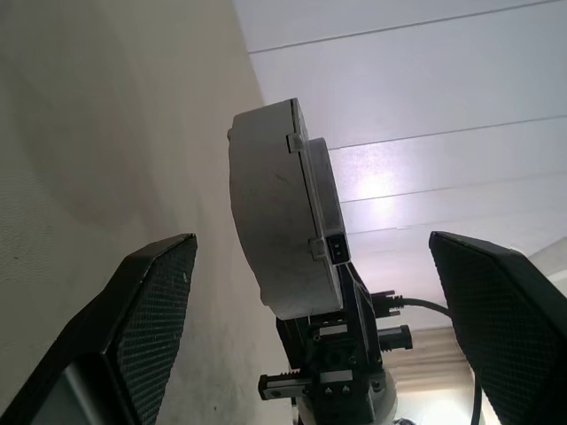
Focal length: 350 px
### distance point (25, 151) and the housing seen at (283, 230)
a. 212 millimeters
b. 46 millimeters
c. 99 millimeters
c

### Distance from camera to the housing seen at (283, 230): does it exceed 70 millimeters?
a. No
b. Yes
b

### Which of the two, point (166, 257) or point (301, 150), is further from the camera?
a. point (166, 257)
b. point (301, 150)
b

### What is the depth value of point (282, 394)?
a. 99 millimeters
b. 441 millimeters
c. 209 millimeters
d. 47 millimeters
c

